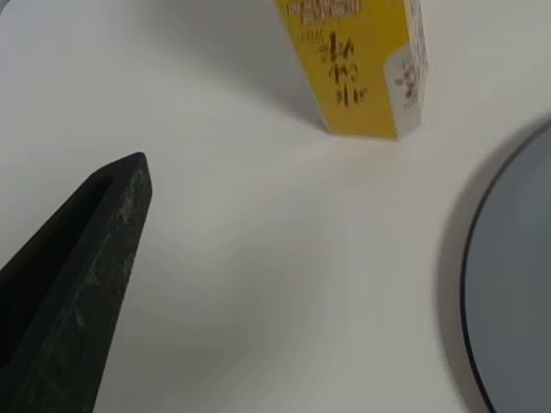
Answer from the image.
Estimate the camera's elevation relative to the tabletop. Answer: It's 337 millimeters up.
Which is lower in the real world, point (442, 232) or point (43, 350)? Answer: Point (442, 232) is lower.
